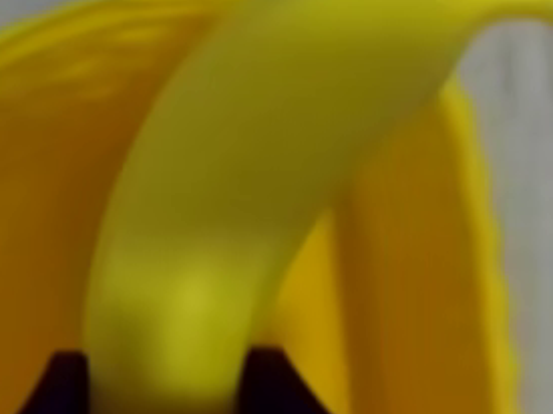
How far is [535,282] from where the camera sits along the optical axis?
0.32 m

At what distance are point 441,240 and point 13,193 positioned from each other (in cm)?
15.4

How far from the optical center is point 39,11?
0.36 meters

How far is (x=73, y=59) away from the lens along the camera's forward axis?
0.23m

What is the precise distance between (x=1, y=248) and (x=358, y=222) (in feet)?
0.45

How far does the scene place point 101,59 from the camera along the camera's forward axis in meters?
0.23

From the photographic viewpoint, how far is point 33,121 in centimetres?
25.2

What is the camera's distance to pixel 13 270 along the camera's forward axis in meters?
0.28

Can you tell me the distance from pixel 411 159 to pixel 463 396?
0.243 ft

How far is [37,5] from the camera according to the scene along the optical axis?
0.36 m

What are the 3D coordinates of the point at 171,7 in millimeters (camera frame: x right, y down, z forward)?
(-29, -57, 216)

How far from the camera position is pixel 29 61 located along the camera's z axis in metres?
0.22

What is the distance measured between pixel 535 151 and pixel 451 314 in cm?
13.9

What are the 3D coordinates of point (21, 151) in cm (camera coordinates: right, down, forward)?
(-8.9, -2.0, 26.3)

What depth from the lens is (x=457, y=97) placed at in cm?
20.7

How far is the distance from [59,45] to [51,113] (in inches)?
1.52

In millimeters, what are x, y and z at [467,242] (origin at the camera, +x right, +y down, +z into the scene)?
(52, 9, 206)
